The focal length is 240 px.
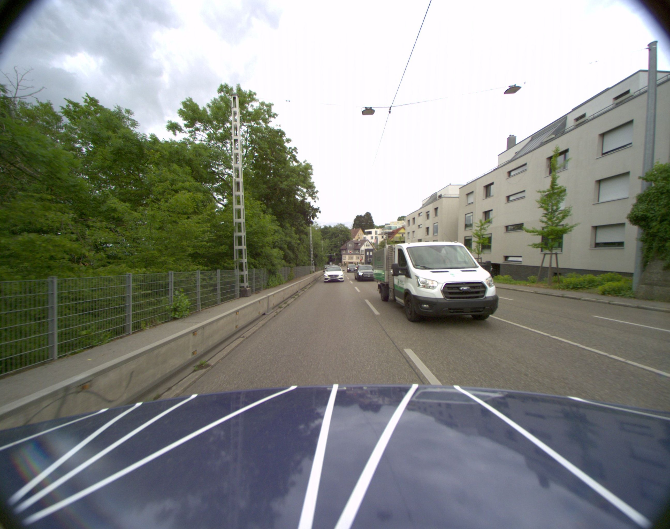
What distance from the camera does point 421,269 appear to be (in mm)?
7215

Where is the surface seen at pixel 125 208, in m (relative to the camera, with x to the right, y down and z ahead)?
(-6.85, -1.90, 7.66)

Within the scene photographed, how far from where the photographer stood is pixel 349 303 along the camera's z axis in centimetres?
1002

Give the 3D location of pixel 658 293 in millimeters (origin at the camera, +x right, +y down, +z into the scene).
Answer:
(11780, 980, 8607)

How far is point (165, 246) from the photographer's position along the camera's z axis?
8.14 metres

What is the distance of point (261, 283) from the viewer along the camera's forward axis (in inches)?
527

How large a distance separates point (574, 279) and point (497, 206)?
11911 mm

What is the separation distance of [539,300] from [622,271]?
7583mm

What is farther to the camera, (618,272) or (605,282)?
(618,272)

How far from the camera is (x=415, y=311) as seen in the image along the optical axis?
6320mm

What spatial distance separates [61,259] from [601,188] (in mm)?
24039

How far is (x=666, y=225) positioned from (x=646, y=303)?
2876 mm

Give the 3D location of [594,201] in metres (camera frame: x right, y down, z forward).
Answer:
(16.23, -4.13, 14.81)

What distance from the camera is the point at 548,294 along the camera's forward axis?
11.9m

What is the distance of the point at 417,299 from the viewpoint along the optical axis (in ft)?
20.9

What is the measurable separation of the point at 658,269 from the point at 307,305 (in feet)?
43.3

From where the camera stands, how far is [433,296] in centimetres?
620

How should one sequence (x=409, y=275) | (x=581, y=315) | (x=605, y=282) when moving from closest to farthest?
(x=409, y=275) < (x=581, y=315) < (x=605, y=282)

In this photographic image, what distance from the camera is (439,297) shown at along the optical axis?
649cm

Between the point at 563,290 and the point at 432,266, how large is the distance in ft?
30.9

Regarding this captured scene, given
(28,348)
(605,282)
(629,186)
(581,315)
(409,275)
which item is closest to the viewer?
(28,348)

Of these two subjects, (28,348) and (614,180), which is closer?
(28,348)

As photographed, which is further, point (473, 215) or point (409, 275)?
point (473, 215)
